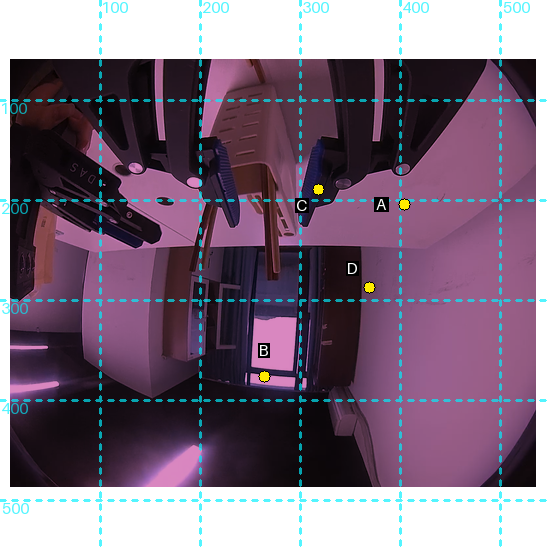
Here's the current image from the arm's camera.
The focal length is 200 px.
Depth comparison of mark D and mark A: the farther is mark D.
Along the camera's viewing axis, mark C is 0.08 m out.
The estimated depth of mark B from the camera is 2.98 m.
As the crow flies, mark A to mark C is 0.52 m.
